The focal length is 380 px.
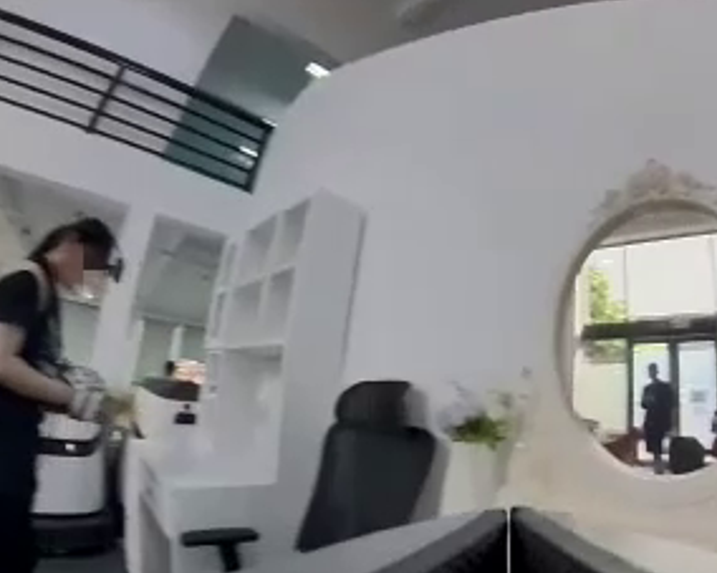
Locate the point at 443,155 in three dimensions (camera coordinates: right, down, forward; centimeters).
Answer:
(29.3, -49.6, 138.6)

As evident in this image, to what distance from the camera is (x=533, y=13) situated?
1237mm

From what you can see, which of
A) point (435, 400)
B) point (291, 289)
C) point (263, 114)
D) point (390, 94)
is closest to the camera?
point (435, 400)

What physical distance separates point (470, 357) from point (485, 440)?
0.305 metres

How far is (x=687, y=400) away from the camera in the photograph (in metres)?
0.512

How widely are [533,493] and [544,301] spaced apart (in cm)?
43.7

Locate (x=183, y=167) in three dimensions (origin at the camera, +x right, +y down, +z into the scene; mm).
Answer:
(-1539, -1011, 3391)

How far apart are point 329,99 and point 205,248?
6.231ft

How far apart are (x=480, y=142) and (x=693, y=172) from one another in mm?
736

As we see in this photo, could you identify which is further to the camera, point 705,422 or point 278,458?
point 278,458

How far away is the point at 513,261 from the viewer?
97.7 cm

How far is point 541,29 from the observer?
117.0 cm

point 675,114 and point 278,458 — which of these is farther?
point 278,458

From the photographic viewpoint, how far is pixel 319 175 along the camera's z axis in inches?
93.34

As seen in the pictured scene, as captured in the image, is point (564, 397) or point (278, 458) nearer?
point (564, 397)

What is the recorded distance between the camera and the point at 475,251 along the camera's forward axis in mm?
1106

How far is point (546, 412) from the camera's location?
707 mm

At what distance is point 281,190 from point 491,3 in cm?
335.3

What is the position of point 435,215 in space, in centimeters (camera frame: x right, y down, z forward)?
(25.7, -25.0, 131.6)

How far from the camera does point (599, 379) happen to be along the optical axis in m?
0.677

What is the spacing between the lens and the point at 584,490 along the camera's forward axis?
1.954 feet

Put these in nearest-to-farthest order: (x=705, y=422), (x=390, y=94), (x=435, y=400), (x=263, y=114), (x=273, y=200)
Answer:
(x=705, y=422)
(x=435, y=400)
(x=390, y=94)
(x=273, y=200)
(x=263, y=114)

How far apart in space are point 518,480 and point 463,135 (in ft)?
3.819
